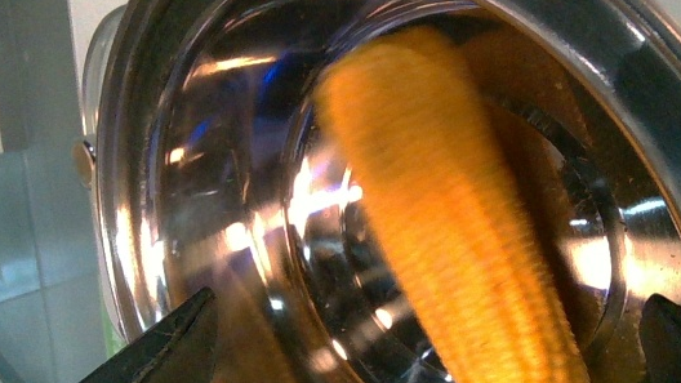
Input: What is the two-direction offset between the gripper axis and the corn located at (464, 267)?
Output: Right by 15 mm, down by 27 mm.
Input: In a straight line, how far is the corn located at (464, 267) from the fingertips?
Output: Around 56 mm.
